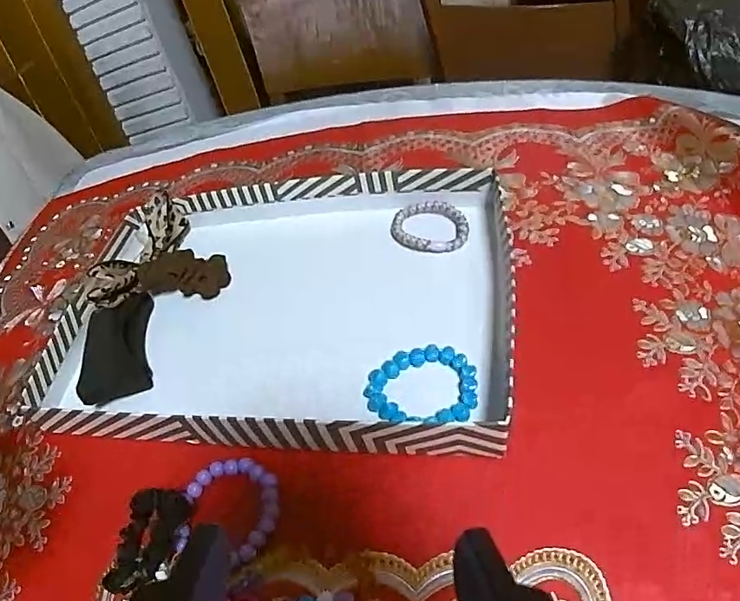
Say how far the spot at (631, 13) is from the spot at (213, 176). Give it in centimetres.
80.3 centimetres.
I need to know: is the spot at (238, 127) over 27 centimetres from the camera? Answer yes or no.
Yes.
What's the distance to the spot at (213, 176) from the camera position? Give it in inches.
21.7 inches.
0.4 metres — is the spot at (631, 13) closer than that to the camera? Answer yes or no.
No.
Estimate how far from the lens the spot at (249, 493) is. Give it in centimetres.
27.8 centimetres.
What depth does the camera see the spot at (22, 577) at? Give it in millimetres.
255 millimetres.
